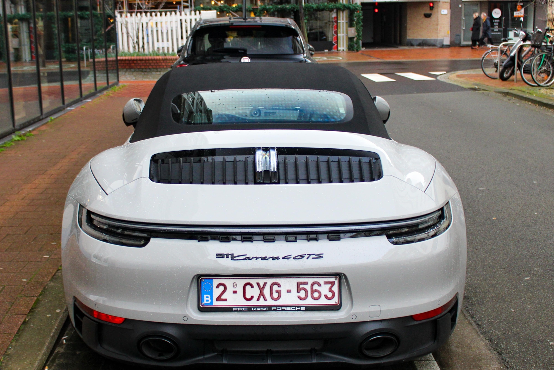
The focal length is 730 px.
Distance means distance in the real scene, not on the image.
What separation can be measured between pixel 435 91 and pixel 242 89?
13.3 metres

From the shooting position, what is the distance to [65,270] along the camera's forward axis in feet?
10.9

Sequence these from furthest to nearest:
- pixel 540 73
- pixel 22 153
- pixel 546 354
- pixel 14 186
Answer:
pixel 540 73 → pixel 22 153 → pixel 14 186 → pixel 546 354

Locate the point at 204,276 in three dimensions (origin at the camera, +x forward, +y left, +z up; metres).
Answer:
(2.93, 0.29, -0.37)

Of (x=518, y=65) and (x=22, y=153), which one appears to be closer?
(x=22, y=153)

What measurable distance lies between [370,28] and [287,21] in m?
39.4

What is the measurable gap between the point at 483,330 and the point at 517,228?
2112mm

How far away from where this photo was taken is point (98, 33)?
17.1 metres

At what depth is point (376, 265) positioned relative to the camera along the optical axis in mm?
2961

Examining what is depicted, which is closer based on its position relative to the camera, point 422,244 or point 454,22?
point 422,244

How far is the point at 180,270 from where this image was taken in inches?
115

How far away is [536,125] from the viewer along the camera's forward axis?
11.7m

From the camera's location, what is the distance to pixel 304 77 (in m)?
4.49

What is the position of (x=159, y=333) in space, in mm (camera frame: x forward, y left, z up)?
(2967, 480, -607)

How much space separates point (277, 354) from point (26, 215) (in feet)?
12.6

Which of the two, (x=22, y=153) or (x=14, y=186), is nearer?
(x=14, y=186)

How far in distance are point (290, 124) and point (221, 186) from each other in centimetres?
90

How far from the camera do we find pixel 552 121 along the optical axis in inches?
477

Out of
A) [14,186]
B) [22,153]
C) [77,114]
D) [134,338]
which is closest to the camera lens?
[134,338]

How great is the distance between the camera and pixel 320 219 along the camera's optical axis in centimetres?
296

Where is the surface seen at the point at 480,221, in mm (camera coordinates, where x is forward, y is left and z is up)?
(6306, -1732, -312)

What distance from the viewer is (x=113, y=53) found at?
19180 mm

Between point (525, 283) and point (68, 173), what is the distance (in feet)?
16.5
